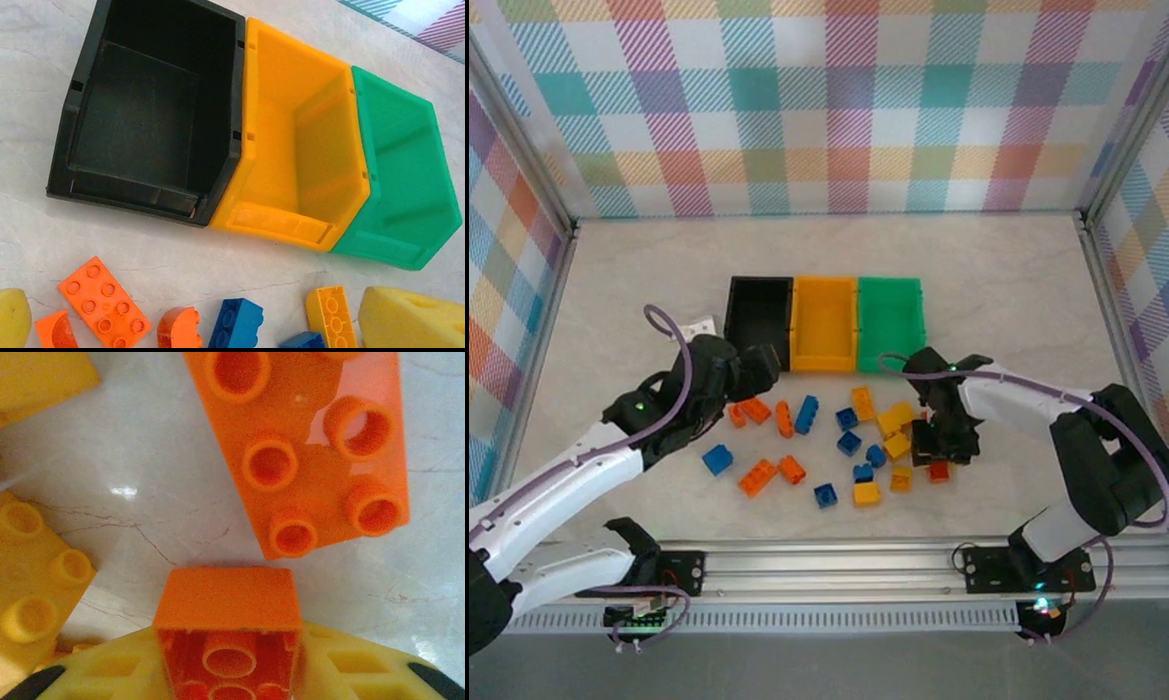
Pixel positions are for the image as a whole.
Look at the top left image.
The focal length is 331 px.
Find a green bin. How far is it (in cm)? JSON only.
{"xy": [385, 248], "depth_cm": 31.1}
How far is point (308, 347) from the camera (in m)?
0.27
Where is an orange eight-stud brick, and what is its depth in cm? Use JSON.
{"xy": [105, 307], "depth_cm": 22.0}
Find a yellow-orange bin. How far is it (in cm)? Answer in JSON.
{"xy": [280, 223], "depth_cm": 27.0}
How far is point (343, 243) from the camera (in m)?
0.29
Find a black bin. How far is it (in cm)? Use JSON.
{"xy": [65, 147], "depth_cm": 20.5}
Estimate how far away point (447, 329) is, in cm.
6.6
